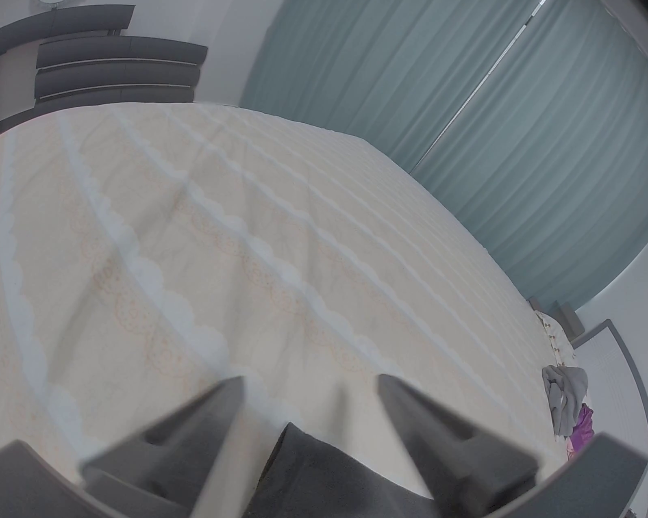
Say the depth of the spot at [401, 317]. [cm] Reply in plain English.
Measured from the camera, the spot at [401, 317] is 19.9 centimetres away.
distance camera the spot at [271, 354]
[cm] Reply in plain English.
The spot at [271, 354] lies at roughly 11.2 centimetres from the camera.
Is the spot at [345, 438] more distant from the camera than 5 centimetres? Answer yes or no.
Yes
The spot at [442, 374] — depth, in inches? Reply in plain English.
The spot at [442, 374] lies at roughly 6.9 inches from the camera.
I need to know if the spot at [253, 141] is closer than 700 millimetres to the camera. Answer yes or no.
Yes
